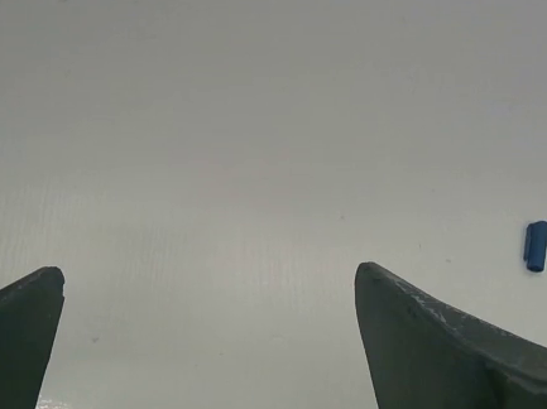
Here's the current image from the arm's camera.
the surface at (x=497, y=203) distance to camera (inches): 15.9
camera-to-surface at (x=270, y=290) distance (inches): 12.7
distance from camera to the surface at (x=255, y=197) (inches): 13.7
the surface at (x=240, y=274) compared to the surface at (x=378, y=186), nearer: surface at (x=240, y=274)
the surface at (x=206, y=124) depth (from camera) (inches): 14.4
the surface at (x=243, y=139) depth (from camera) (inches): 14.5
